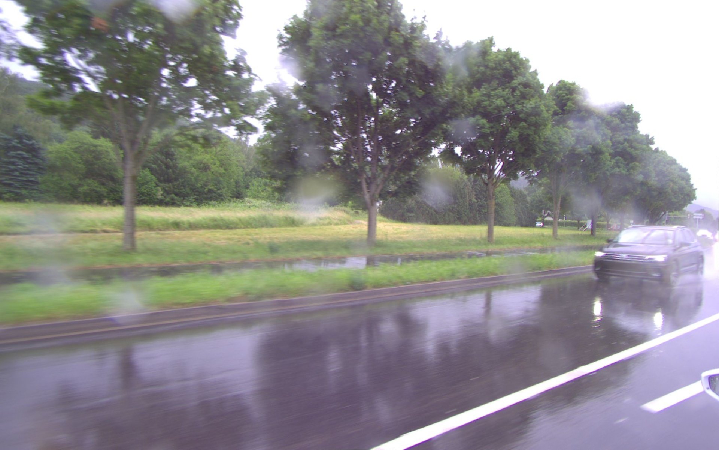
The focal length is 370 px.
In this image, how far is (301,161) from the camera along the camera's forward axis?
15.3 metres

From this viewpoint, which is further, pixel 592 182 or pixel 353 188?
pixel 592 182

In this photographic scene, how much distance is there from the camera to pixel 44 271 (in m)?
8.36

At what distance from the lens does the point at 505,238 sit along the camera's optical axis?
23.5 meters

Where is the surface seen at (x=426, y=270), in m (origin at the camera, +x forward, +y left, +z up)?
(9.26, -1.61, -1.04)

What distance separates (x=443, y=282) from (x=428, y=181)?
9.70 m

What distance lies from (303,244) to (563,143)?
15.3m

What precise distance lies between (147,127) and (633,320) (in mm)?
15393

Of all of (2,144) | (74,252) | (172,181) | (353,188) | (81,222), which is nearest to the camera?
(74,252)

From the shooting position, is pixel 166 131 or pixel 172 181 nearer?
pixel 166 131

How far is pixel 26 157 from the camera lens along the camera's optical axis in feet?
145

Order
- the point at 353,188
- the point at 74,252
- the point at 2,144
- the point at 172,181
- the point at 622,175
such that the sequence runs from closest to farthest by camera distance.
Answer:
the point at 74,252 < the point at 353,188 < the point at 622,175 < the point at 2,144 < the point at 172,181

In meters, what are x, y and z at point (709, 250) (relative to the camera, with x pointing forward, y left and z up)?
(13.59, -12.81, -0.81)

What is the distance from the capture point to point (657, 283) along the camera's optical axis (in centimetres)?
1024

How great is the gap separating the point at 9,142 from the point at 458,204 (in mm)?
66395

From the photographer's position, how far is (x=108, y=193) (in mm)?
50643

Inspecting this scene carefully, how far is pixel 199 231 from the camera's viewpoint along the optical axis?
19857 millimetres

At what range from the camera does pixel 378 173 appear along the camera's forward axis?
53.7 feet

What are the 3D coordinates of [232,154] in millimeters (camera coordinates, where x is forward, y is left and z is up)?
(63521, 22333, 12055)

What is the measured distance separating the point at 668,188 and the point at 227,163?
68.1 meters

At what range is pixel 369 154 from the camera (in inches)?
650

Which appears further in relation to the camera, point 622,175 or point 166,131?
point 622,175

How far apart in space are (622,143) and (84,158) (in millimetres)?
60329
